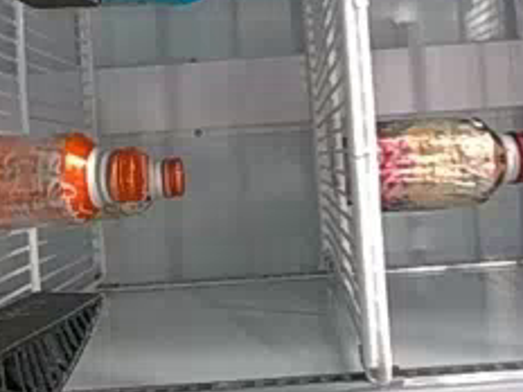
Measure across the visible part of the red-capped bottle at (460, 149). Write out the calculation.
Physical size ~ 5.9 cm
Endpoints: (458, 117), (464, 202)
Apparent size = sqrt((464 - 458)**2 + (202 - 117)**2) = 85 px
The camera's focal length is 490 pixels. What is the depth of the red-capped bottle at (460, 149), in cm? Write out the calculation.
Distance from the camera = focal length * physical size / apparent size = 490 * 5.9 / 85 = 34.0 cm
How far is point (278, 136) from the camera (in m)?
0.630
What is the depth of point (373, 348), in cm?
27.8
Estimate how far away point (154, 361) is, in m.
0.376
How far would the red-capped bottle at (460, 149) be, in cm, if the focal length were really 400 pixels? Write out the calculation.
Distance from the camera = focal length * physical size / apparent size = 400 * 5.9 / 85 = 27.8 cm
